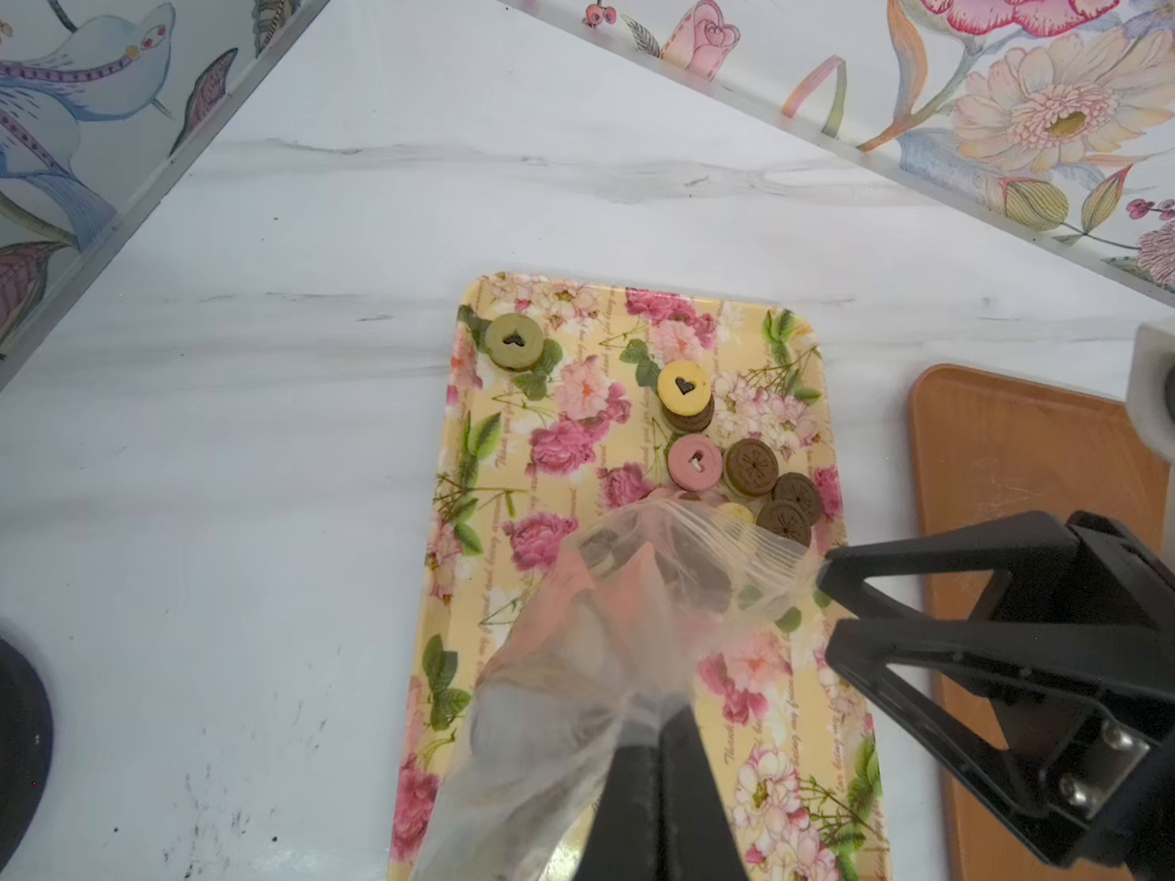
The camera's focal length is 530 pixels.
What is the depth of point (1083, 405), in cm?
37.6
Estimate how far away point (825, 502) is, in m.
0.299
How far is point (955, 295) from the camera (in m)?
0.394
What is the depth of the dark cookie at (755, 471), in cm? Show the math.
True size ≈ 3.0 cm
Endpoints: (731, 447), (772, 488)
Apparent size = √((772 - 731)² + (488 - 447)²) = 58 px
Depth = focal length · true size / apparent size = 530 · 3.0 / 58 = 27.4 cm
